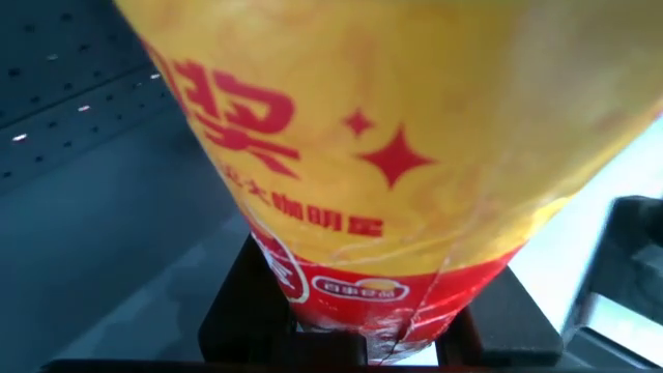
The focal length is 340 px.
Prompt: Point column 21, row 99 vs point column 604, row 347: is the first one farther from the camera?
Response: No.

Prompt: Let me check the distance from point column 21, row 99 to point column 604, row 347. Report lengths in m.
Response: About 0.549 m.

